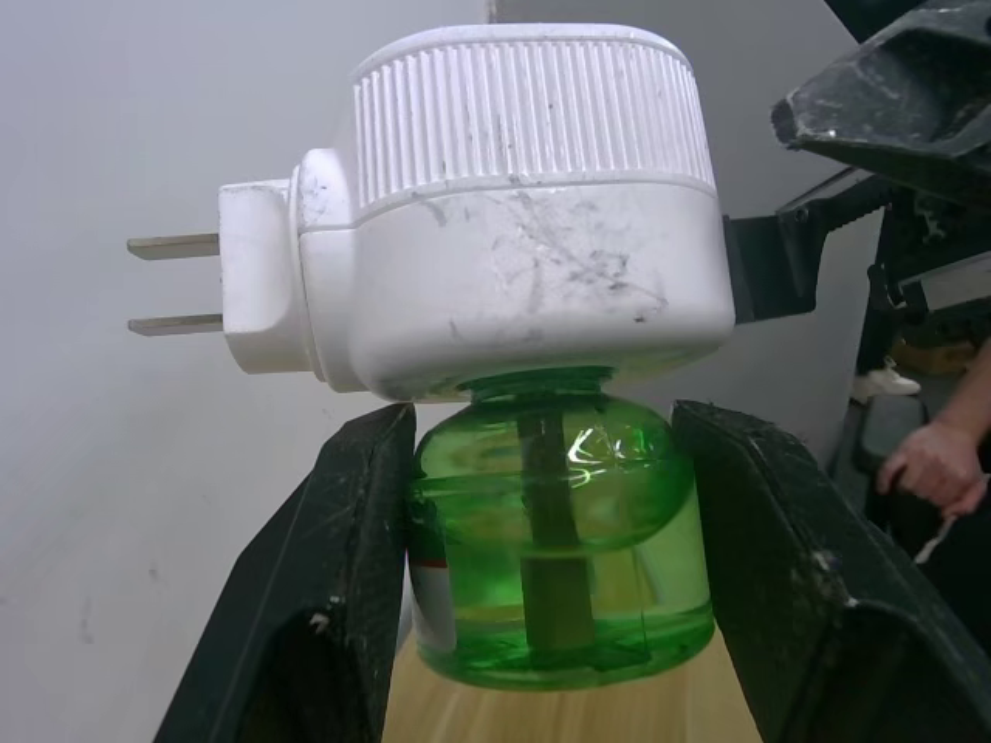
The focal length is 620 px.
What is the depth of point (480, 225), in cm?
6.9
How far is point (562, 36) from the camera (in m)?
0.072
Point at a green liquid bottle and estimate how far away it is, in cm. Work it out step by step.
Position in the image: (559, 561)
Edge pixels: (409, 548), (698, 512)
Apparent span = √((698 - 409)² + (548 - 512)²) = 291 px
True span ≈ 3.8 cm
Distance = focal length · true span / apparent span = 620 · 3.8 / 291 = 8.1 cm
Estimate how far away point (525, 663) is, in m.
0.077
